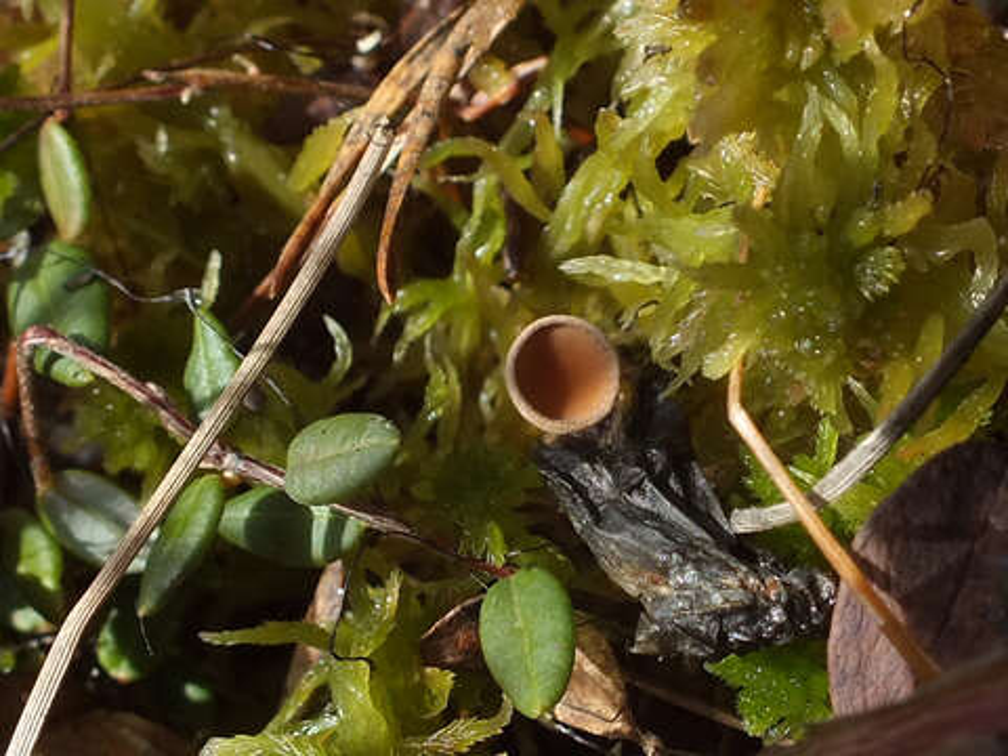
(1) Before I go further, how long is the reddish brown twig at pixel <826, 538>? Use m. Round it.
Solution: 0.02 meters.
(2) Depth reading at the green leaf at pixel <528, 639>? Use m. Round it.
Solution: 0.10 meters.
